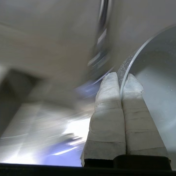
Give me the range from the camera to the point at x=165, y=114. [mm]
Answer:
Estimated at 183 mm.
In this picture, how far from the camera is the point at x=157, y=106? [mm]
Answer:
Maybe 181 mm.
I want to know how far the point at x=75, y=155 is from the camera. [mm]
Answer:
About 553 mm.
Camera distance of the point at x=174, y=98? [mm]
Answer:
About 181 mm from the camera.
